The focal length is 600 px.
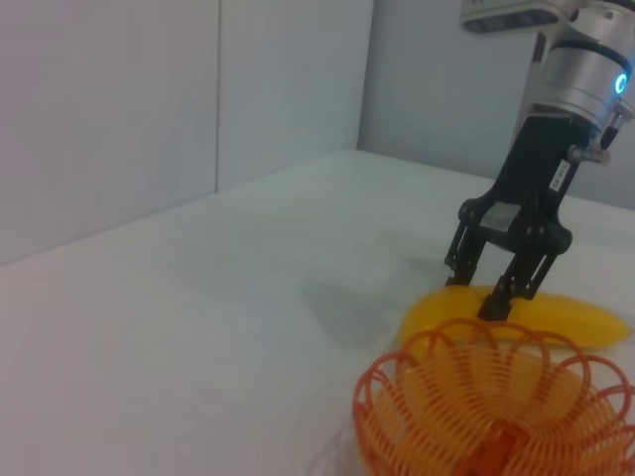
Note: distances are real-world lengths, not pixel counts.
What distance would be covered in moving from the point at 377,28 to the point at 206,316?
0.701 meters

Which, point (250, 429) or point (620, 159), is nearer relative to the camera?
point (250, 429)

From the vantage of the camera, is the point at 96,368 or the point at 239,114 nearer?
the point at 96,368

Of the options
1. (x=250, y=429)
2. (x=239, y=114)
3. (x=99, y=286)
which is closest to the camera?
(x=250, y=429)

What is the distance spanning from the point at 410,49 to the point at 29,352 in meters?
0.781

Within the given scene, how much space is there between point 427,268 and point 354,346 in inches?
7.00

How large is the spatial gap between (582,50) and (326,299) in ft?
0.906

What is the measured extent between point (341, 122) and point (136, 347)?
643 millimetres

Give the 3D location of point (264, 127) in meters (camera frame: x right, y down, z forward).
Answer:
(-0.062, -0.151, 0.807)

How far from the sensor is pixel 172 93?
645mm

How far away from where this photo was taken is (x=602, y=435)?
35.5 cm

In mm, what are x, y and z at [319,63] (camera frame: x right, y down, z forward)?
(13, -257, 879)

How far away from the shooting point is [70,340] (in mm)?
437

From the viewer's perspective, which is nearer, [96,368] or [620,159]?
[96,368]

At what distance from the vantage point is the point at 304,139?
0.905 metres

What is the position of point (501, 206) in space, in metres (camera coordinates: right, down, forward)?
(0.141, -0.025, 0.451)

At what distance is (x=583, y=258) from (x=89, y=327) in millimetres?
518

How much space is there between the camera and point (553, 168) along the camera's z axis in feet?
1.429

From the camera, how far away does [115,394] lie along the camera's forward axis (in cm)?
38.6

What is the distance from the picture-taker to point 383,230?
698mm

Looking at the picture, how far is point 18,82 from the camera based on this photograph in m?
0.495

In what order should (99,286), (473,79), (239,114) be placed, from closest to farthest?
(99,286), (239,114), (473,79)

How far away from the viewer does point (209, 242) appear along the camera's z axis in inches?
24.50
